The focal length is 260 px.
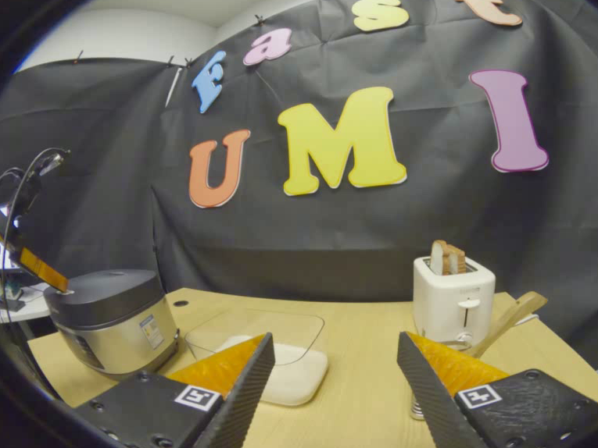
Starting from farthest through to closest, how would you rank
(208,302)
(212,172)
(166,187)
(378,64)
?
(166,187) > (212,172) > (208,302) > (378,64)

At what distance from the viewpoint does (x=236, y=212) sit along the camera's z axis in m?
0.870

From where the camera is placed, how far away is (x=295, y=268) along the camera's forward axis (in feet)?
2.535

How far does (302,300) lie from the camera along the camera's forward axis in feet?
2.602

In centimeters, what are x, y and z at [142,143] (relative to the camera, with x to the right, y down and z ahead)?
(-78.1, -46.3, 104.4)

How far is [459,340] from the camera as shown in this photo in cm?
32.5

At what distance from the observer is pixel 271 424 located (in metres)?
0.232

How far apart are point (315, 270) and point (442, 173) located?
18.08 inches

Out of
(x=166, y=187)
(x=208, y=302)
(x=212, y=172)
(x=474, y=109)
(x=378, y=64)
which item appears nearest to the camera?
(x=474, y=109)

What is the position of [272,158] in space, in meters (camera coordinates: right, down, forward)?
(-0.087, -0.236, 0.794)

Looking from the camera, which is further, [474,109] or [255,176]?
[255,176]

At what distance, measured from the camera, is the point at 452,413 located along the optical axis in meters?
0.050

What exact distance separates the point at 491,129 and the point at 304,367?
2.217ft

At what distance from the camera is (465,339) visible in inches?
12.62

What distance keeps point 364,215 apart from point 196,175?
27.87 inches

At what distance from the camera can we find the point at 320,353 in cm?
39.2

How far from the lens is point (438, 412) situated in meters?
0.060

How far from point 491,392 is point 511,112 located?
656mm

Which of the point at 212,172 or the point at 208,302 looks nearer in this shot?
the point at 208,302

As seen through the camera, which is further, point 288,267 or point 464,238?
point 288,267

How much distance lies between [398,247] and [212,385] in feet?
1.959

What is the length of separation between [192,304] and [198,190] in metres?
0.494

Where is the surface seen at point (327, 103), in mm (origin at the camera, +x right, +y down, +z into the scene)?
(72, -406, 683)
